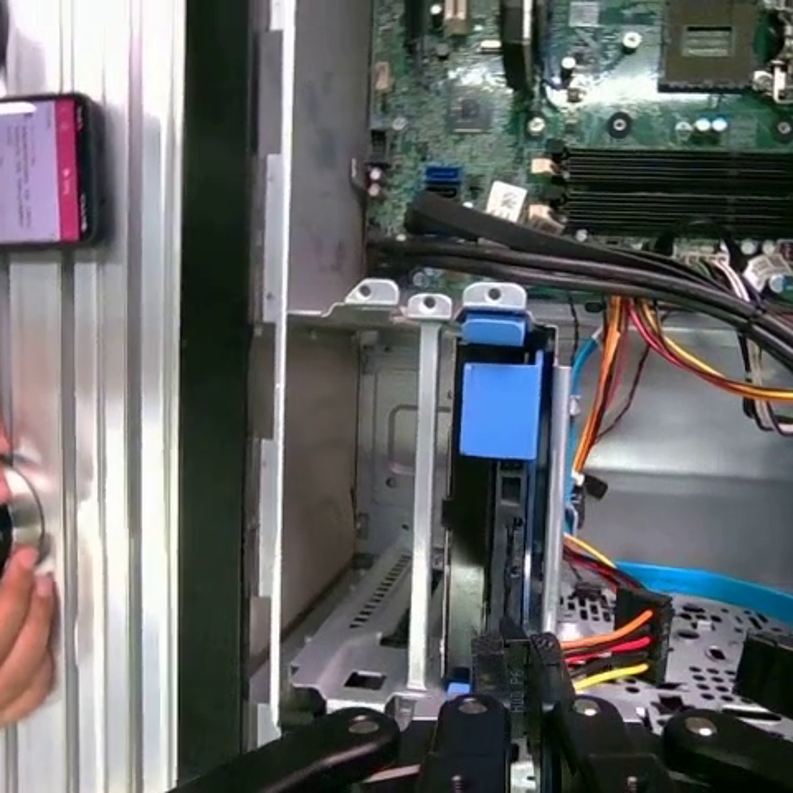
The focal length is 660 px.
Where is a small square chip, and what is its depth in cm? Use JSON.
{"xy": [711, 33], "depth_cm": 30.0}
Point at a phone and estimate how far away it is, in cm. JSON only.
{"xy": [23, 152], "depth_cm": 34.6}
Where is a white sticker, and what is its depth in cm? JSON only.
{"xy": [504, 205], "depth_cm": 24.9}
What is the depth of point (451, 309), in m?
0.181
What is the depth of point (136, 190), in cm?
35.2
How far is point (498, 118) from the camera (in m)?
0.313
